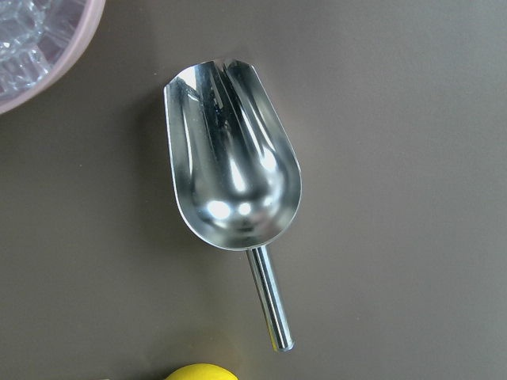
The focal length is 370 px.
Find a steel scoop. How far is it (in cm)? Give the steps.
Position in the image: (236, 174)
Opposite edges: (181, 214), (299, 198)
Size in pixels = sqrt((299 - 181)^2 + (214 - 198)^2) = 119 px
True size ≈ 9.1 cm
Depth = focal length * true size / size in pixels = 370 * 9.1 / 119 = 28.3 cm
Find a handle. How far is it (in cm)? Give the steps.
Position in the image: (259, 260)
Opposite edges: (256, 248), (285, 351)
Size in pixels = sqrt((285 - 256)^2 + (351 - 248)^2) = 107 px
True size ≈ 9.1 cm
Depth = focal length * true size / size in pixels = 370 * 9.1 / 107 = 31.5 cm
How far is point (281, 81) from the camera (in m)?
0.298
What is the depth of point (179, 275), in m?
0.341
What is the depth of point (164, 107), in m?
0.297
